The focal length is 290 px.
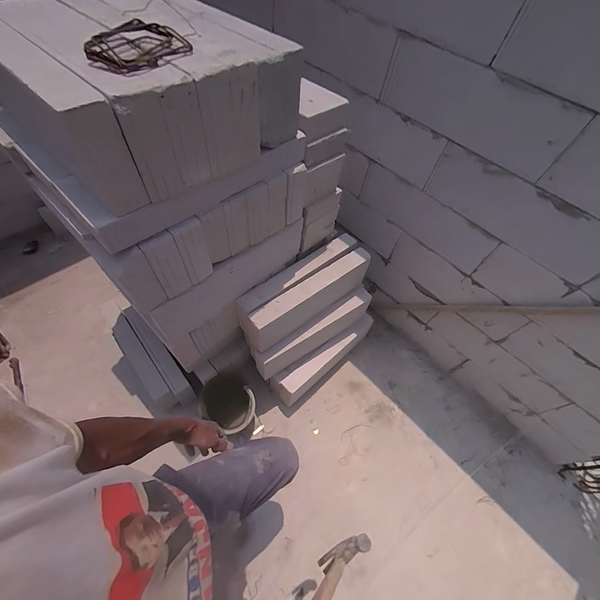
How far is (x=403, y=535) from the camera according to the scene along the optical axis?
1.185m

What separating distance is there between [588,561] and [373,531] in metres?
0.925

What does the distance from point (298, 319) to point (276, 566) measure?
0.922 meters

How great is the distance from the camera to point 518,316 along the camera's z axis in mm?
1105

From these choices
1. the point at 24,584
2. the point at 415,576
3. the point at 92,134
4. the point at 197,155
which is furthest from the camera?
the point at 415,576

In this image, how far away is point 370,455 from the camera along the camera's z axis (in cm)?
133.5

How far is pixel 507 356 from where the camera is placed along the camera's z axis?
1.245m

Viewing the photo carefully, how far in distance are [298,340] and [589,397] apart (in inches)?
43.52

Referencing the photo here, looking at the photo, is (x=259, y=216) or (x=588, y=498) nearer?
(x=259, y=216)

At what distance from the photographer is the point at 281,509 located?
3.885ft

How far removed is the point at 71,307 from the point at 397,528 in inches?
73.74

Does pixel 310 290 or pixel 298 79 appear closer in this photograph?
pixel 298 79

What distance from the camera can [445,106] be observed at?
2.989ft

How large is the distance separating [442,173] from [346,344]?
0.805 meters

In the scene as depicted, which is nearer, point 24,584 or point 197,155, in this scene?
point 24,584

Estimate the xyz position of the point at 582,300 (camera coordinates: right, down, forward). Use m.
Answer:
(0.891, 0.002, 0.923)

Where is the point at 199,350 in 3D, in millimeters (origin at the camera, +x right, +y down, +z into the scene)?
(-367, 184, 1068)

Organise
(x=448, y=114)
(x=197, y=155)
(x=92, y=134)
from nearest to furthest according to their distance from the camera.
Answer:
(x=197, y=155) → (x=92, y=134) → (x=448, y=114)

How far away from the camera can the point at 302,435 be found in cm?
135.8

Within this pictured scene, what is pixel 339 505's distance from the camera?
123.3 cm

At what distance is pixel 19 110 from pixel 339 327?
4.236 ft

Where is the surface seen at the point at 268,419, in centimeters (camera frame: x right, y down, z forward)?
(-14.8, 56.9, 139.6)

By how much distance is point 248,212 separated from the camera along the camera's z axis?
2.744 ft
